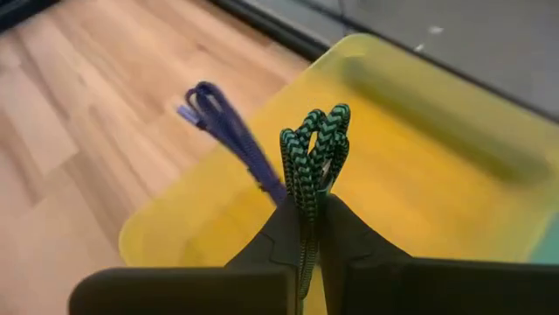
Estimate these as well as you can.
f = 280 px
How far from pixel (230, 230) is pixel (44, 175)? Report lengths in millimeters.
Approximately 214 millimeters.

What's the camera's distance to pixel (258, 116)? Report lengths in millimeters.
Approximately 220 millimeters.

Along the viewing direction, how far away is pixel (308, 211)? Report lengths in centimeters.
Approximately 9.7 centimeters.

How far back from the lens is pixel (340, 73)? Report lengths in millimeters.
Approximately 268 millimeters.

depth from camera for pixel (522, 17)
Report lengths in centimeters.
Approximately 34.1 centimeters.

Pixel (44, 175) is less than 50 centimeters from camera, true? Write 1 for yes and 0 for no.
1

